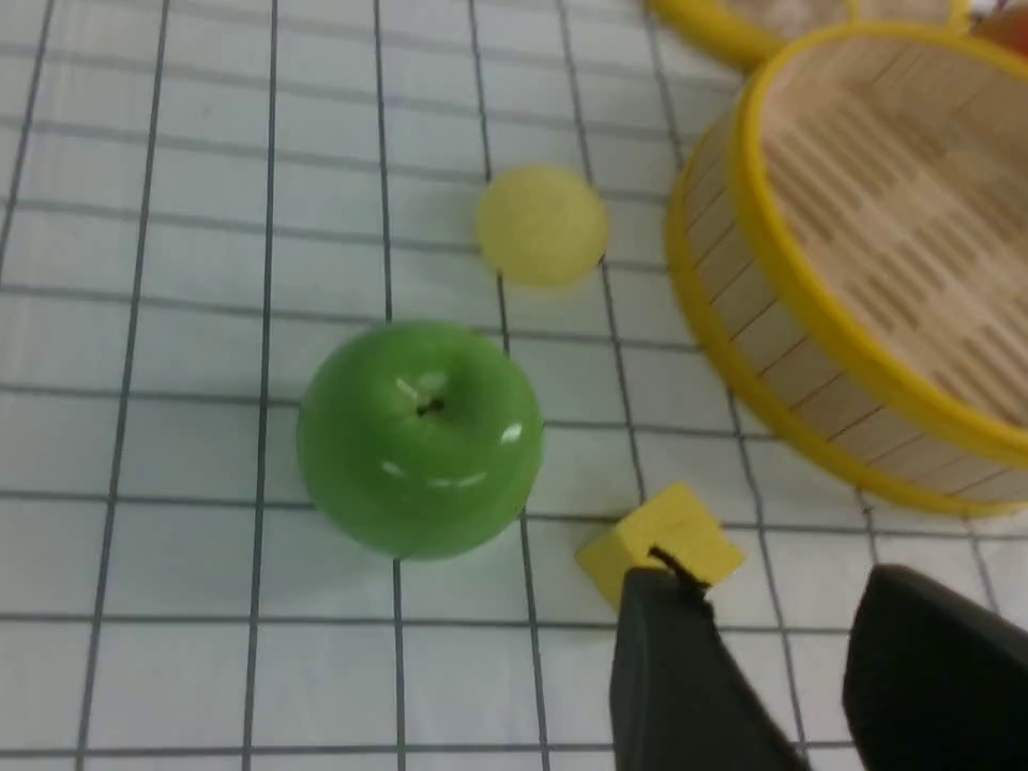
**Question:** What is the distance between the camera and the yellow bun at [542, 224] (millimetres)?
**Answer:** About 380 mm from the camera.

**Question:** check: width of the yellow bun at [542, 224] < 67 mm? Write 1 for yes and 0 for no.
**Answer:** 1

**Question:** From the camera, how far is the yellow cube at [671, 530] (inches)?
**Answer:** The yellow cube at [671, 530] sits about 12.8 in away.

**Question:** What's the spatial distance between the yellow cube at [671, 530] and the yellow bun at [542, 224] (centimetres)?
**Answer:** Around 13.0 cm.

